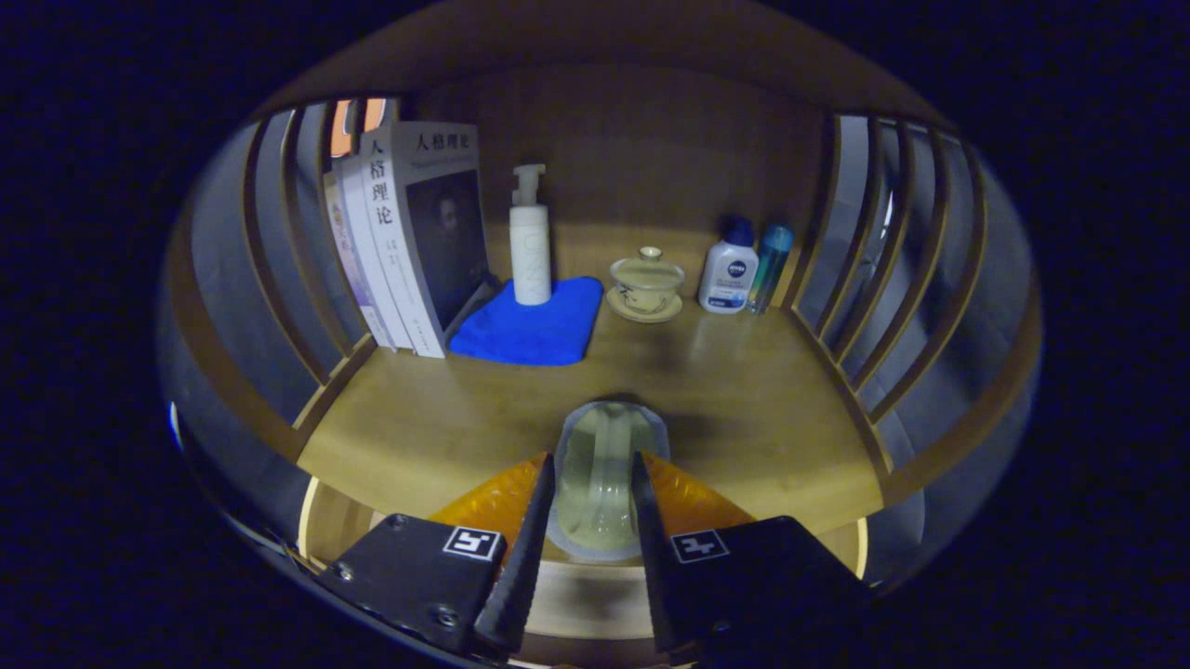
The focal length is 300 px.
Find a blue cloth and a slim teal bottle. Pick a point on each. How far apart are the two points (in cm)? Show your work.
Blue cloth: at (514, 333), depth ≈ 28.3 cm
Slim teal bottle: at (778, 235), depth ≈ 29.1 cm
Difference across the image ≈ 32.4 cm
Depth difference = 29.1 - 28.3 = 0.8 cm
Straight-line distance = √(difference across the image² + depth difference²) = √(32.4² + 0.8²) = 32.4 cm
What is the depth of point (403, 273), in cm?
21.0
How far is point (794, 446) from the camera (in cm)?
19.4
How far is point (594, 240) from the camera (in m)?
0.35
